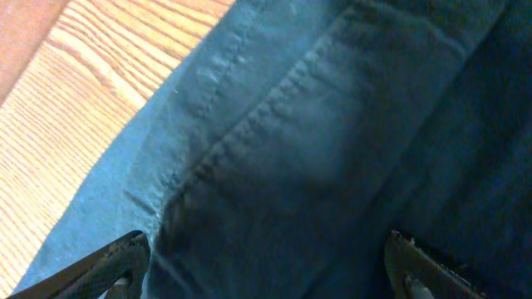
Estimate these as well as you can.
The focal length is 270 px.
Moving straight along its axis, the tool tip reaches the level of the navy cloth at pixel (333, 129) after 2.8 centimetres.
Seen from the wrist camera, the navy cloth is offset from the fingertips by 2.7 centimetres right.
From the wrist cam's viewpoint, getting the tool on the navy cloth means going up.
